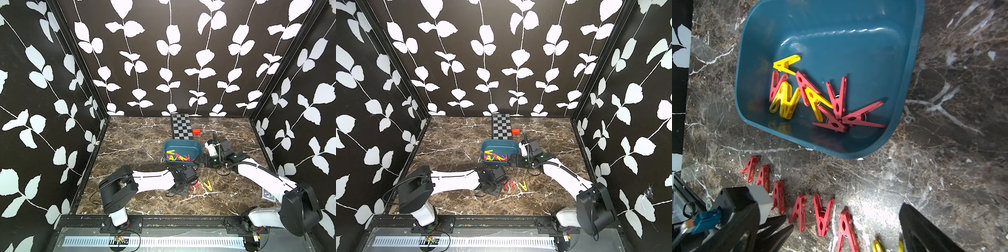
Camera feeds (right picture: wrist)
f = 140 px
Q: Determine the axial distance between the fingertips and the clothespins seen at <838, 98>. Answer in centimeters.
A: It's 14.3 centimeters.
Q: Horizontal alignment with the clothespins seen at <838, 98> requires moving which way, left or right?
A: Easy: right.
